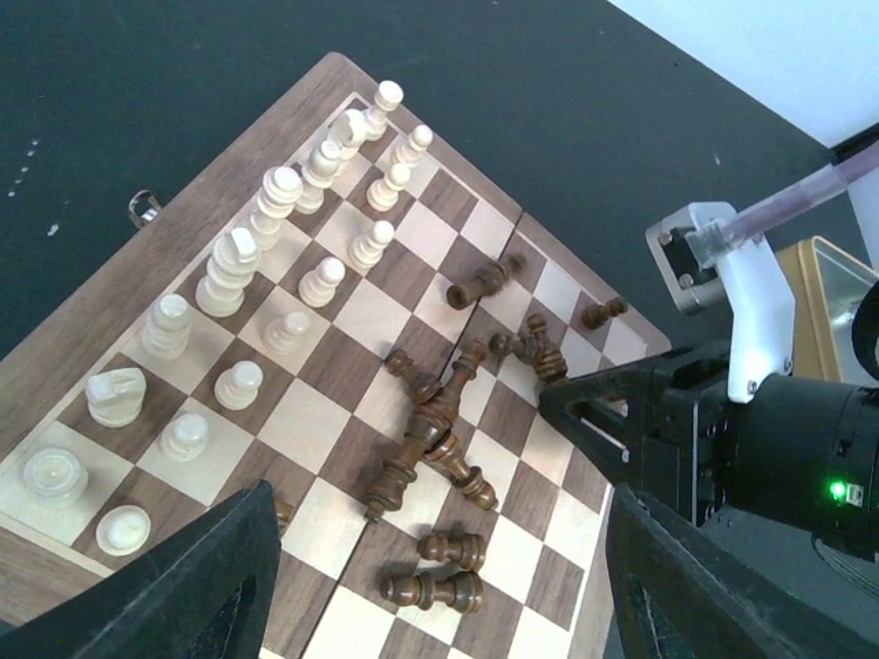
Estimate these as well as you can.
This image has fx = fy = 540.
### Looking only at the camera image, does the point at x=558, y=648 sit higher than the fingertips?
no

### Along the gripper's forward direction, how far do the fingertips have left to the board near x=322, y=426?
about 11.7 cm

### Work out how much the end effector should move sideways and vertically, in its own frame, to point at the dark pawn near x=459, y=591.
0.6 cm to the right, 12.1 cm down

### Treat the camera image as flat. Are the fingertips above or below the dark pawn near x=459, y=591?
above

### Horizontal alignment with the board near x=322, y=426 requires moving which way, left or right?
left

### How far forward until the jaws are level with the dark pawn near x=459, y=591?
about 8.2 cm

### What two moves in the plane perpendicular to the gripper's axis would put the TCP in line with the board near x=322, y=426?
5.3 cm to the left, 6.3 cm down

